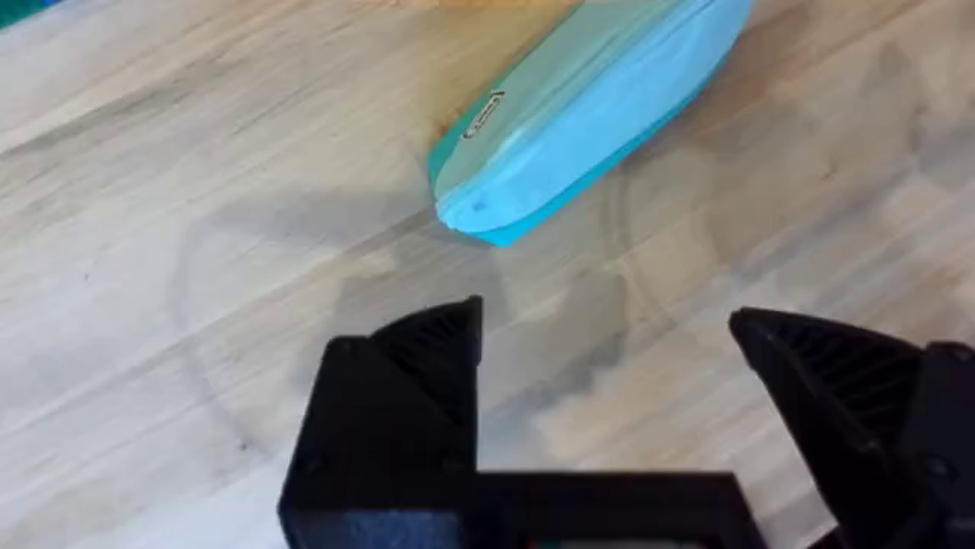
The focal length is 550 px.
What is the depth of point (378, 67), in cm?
34.2
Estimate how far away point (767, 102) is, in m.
0.394
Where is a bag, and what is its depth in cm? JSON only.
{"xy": [593, 105], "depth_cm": 27.6}
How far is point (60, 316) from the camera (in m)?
0.317
